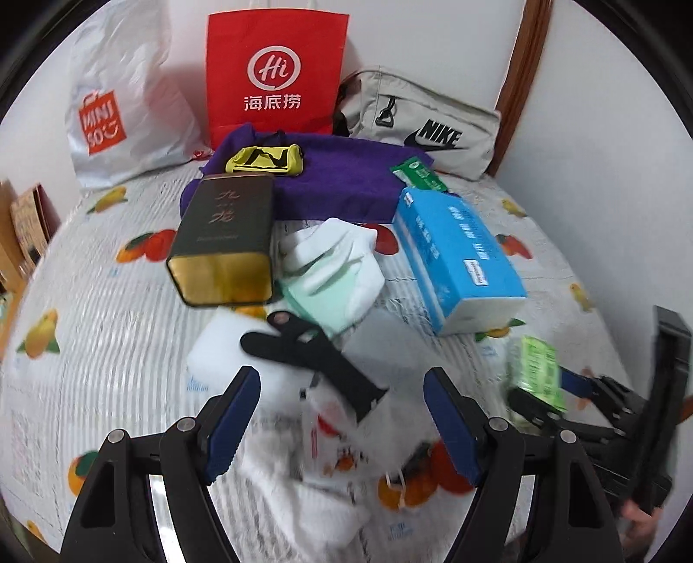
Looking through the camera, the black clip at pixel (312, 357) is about 6.2 in away.
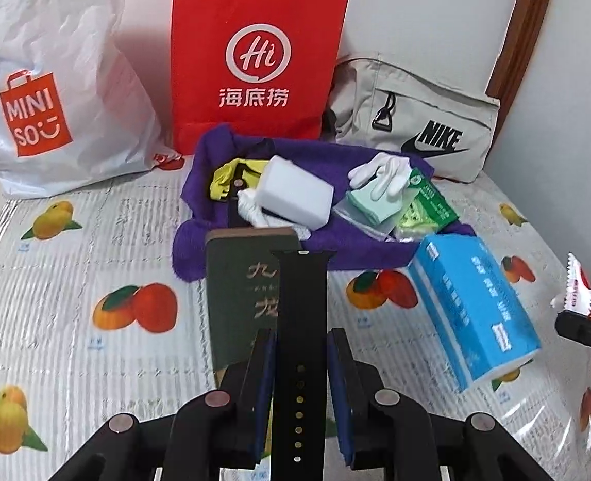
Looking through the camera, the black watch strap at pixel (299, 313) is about 5.1 in away.
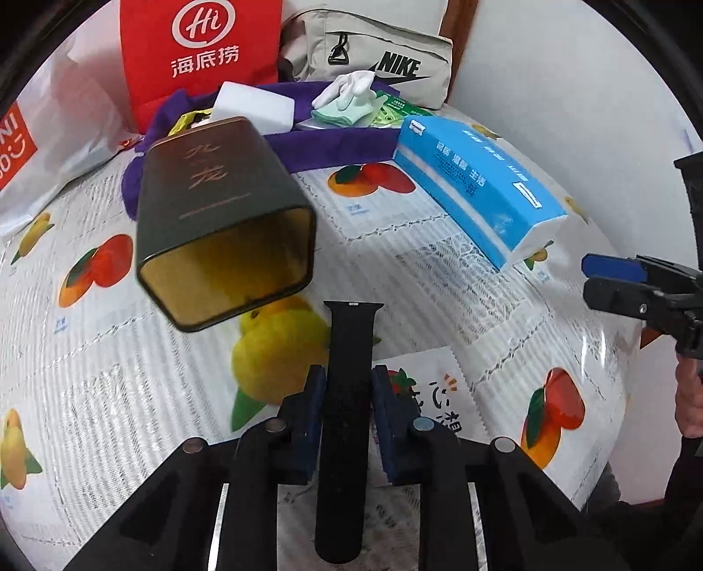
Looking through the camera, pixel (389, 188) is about 8.7 in away.
